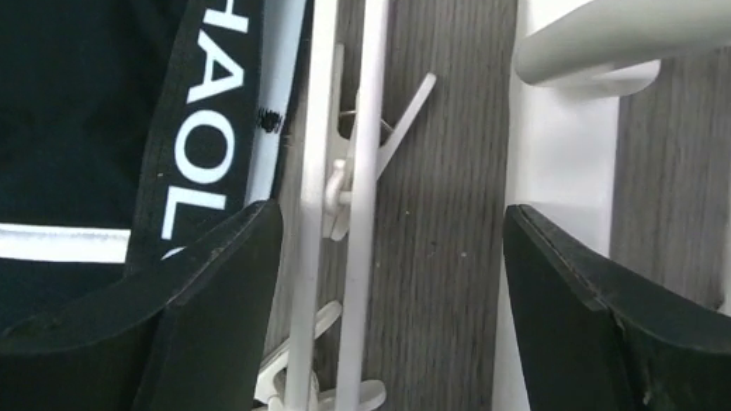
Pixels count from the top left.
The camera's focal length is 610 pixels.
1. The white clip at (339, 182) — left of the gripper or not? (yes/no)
Yes.
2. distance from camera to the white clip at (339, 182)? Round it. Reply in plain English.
The camera sees the white clip at (339, 182) at a depth of 0.15m.
